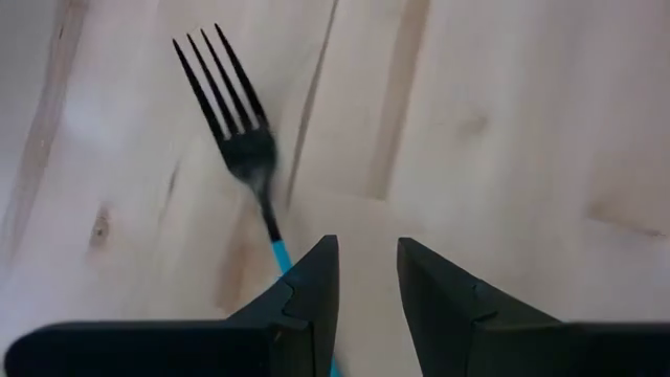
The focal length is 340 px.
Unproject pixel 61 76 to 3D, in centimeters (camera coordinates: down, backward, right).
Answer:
(-5.7, -16.5, -13.6)

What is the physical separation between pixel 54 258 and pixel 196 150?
83mm

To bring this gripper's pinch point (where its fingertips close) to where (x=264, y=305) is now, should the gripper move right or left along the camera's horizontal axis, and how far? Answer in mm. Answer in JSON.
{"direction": "left", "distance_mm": 24}

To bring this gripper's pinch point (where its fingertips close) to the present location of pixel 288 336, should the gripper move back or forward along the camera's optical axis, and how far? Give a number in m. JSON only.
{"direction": "back", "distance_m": 0.068}

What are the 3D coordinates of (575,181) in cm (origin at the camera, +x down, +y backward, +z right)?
(-0.5, -15.3, 10.8)

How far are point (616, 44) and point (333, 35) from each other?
134 mm

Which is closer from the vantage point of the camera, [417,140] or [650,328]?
[650,328]

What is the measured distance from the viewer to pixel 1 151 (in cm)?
16.3

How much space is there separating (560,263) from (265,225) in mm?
134

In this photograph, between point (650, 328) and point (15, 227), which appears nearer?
point (650, 328)

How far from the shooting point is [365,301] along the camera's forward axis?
151mm

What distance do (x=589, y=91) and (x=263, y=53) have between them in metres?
0.155

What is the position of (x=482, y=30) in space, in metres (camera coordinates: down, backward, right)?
(-0.077, -0.161, 0.069)

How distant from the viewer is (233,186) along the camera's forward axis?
158 millimetres

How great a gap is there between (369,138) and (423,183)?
0.107 ft

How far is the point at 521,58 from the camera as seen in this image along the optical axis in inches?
6.27

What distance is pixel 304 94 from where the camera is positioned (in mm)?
161

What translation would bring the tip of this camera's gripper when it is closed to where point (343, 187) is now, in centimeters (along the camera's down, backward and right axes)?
(-2.1, -4.7, -0.7)

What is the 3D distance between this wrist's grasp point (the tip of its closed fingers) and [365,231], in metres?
0.044

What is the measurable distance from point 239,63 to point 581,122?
0.163 m

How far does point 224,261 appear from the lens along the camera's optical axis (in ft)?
0.508

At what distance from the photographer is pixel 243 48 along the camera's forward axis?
0.164 m

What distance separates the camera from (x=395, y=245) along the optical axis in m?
0.153

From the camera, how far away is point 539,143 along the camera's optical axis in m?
0.155

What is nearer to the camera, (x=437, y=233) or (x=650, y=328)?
(x=650, y=328)
